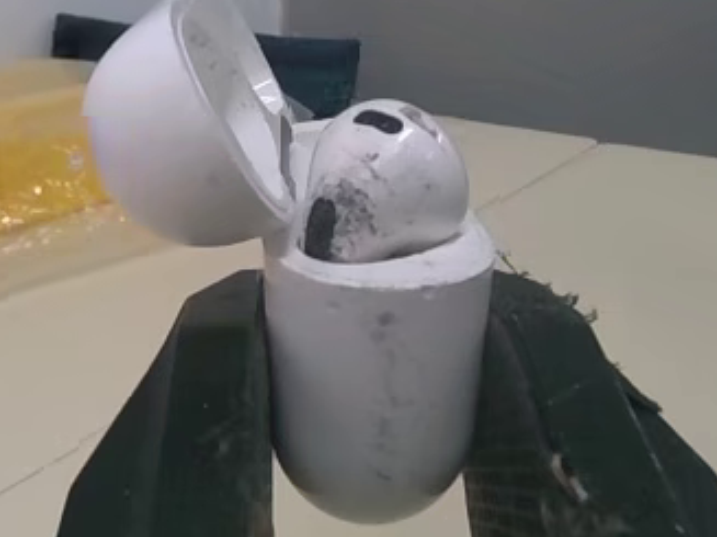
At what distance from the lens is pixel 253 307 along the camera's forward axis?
0.254ft

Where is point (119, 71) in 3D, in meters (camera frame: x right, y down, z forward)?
(-0.020, -0.016, 0.069)

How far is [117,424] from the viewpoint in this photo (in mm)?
67

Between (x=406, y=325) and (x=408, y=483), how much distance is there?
1.6cm

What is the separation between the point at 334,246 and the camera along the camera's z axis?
7.1cm

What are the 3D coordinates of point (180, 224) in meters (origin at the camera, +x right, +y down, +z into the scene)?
(-0.015, -0.004, 0.072)

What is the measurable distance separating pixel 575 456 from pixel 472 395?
0.051ft

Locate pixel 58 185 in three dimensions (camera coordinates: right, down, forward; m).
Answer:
(-0.176, -0.048, 0.486)

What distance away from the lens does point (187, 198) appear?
70 mm

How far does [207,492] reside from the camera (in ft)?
0.200

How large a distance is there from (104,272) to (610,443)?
1.313 feet

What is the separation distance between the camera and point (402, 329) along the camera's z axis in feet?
0.233

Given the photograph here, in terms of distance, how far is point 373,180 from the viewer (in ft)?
0.230

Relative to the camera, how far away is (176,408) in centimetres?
6.6

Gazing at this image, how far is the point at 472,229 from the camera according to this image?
7.6 cm

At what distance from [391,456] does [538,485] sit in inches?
0.58

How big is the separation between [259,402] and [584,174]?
580 mm
